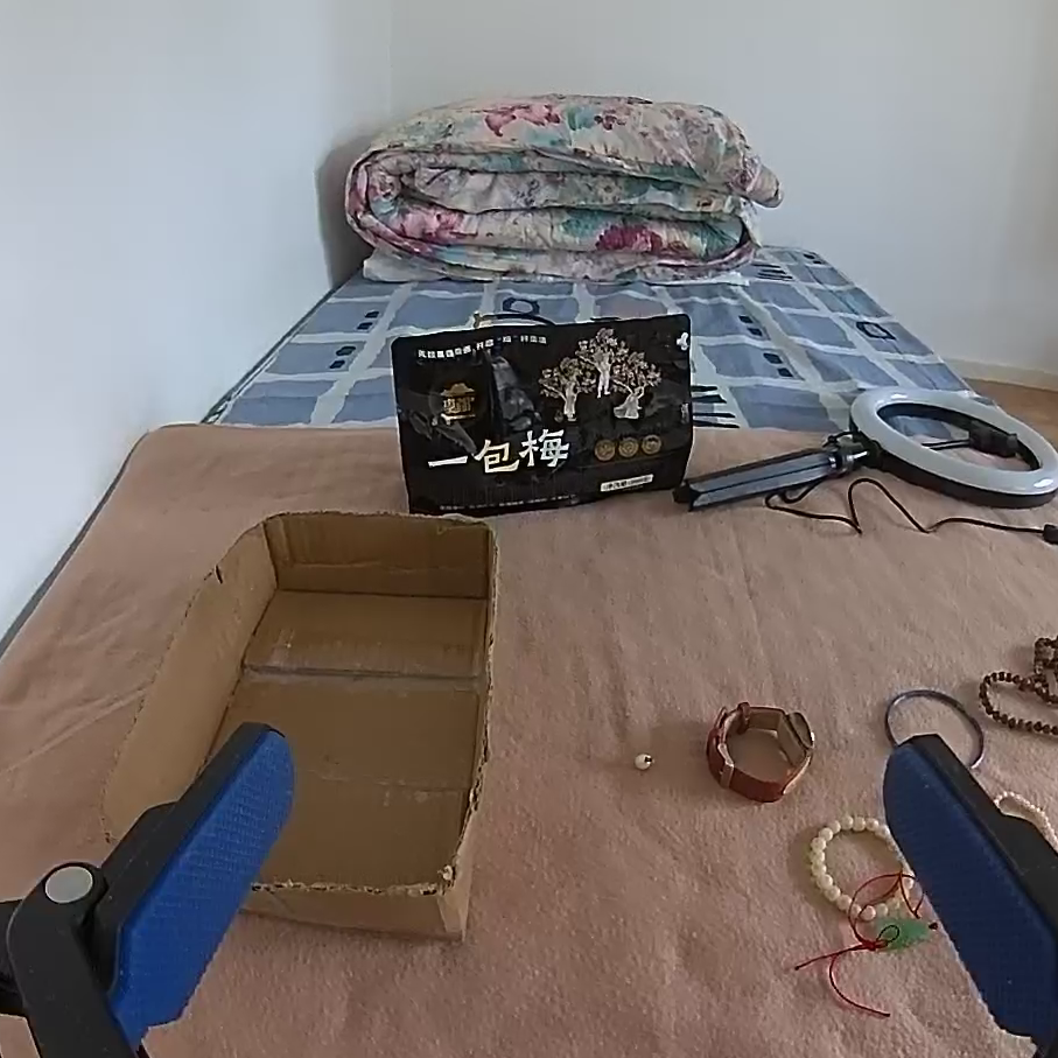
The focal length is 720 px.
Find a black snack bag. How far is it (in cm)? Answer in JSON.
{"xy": [509, 413], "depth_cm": 54.4}
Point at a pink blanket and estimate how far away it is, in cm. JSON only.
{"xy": [619, 1050], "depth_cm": 24.7}
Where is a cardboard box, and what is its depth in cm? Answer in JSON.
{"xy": [341, 629], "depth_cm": 44.6}
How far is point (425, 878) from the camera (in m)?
0.308
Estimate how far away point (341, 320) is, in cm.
102.1
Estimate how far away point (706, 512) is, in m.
0.591
